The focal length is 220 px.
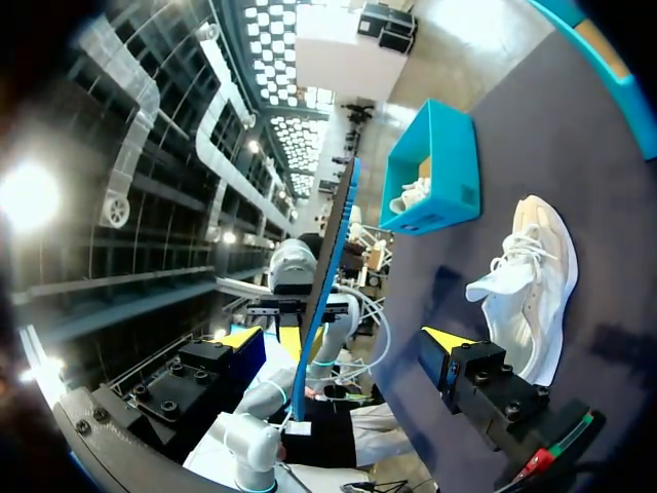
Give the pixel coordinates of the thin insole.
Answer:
(325, 267)

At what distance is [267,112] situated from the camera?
6080mm

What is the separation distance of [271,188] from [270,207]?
72.4cm

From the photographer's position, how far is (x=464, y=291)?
435mm

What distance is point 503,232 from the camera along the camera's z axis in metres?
0.337

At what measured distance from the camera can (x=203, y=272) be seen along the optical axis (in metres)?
5.517

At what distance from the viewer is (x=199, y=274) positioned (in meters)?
5.337

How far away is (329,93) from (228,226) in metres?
5.184

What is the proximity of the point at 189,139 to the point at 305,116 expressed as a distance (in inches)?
155.73

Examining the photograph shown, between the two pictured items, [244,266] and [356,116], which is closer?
[356,116]

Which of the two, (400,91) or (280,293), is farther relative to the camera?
(400,91)

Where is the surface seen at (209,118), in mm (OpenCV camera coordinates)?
(-3235, -3256, 3771)

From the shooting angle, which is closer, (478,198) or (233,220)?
(478,198)

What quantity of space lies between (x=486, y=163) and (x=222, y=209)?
698.3 cm

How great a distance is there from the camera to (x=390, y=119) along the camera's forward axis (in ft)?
14.110

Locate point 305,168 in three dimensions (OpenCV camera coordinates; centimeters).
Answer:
(-132.2, -294.4, 715.4)

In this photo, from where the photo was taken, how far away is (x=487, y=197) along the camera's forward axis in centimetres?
39.3

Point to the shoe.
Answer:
[534,277]

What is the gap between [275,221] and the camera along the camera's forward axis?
742.6 cm
